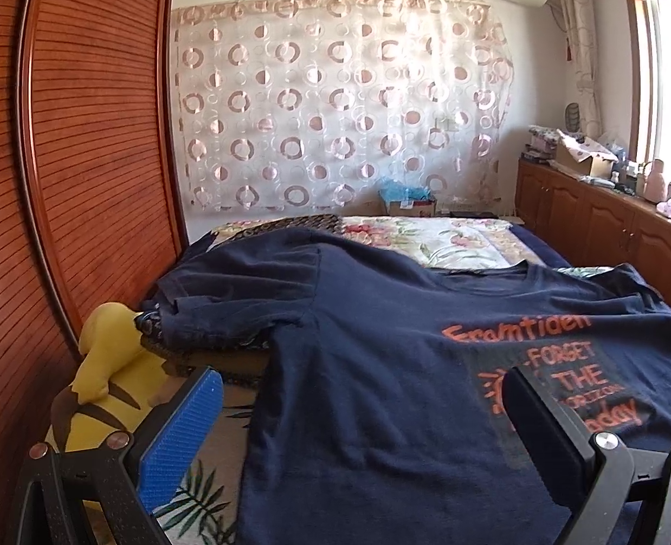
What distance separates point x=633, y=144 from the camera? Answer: Around 1.237 meters.
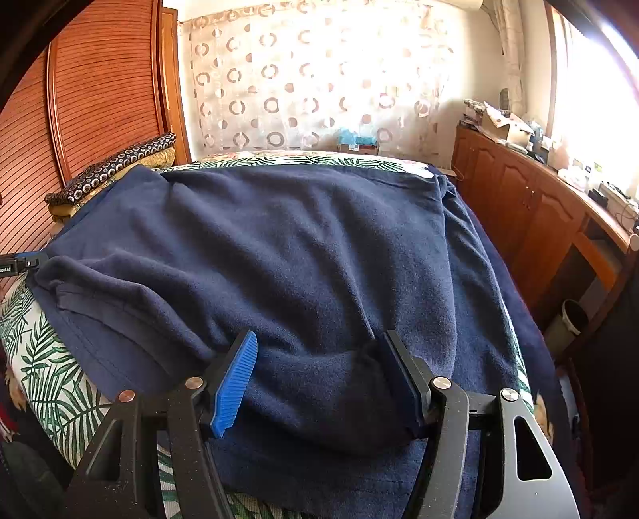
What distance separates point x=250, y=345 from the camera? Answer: Around 0.108 meters.
